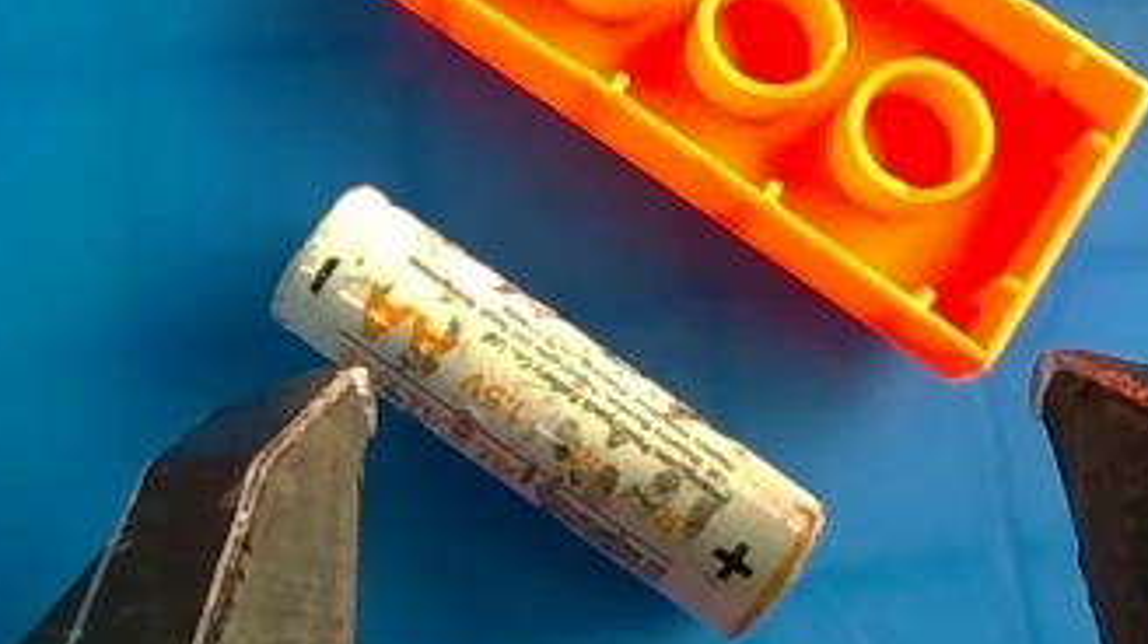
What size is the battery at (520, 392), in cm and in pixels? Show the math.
True size: about 4.8 cm
Edge pixels: (305, 242), (793, 582)
Size in pixels = sqrt((793 - 305)^2 + (582 - 242)^2) = 595 px
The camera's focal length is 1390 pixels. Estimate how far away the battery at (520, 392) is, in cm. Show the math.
Distance from the camera = focal length * true size / size in pixels = 1390 * 4.8 / 595 = 11.2 cm
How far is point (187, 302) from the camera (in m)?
0.12
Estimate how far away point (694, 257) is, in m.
0.13
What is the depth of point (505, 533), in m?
0.12
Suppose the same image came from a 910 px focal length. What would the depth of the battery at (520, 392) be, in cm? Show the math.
Distance from the camera = focal length * true size / size in pixels = 910 * 4.8 / 595 = 7.3 cm
